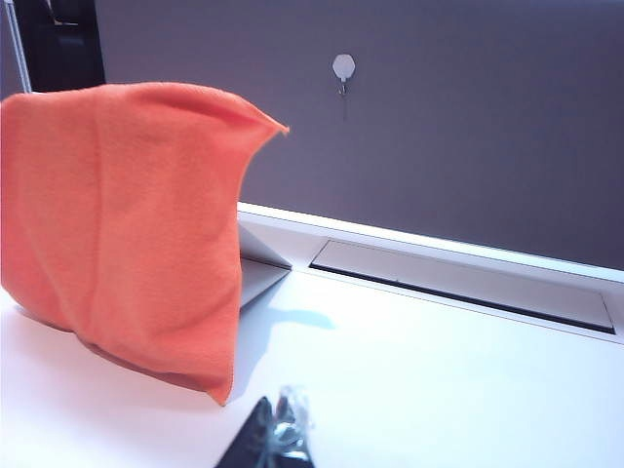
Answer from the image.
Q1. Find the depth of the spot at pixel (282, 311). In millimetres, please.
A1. roughly 512mm

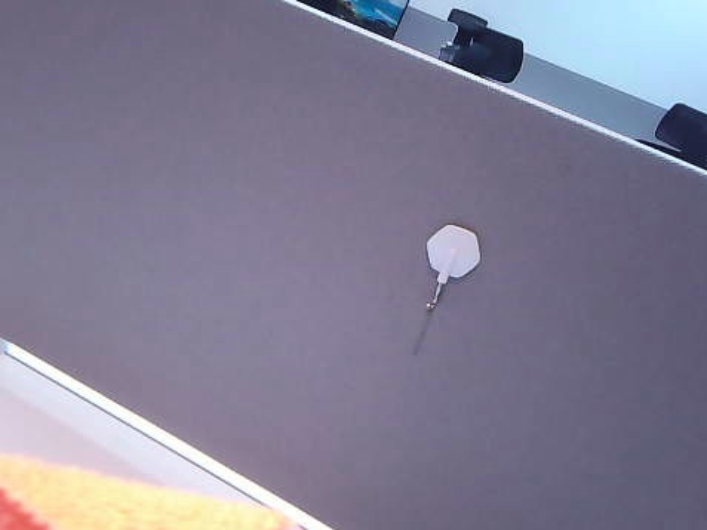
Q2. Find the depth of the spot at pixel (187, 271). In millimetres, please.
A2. roughly 459mm

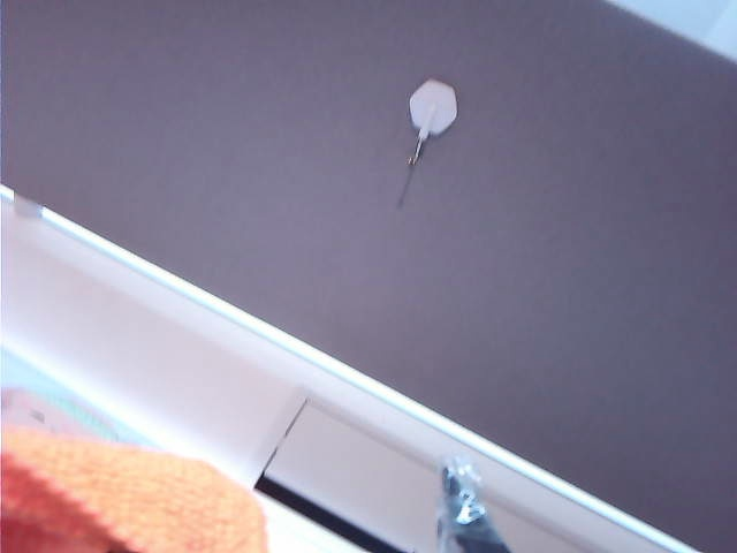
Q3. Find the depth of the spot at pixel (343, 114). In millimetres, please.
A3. roughly 354mm

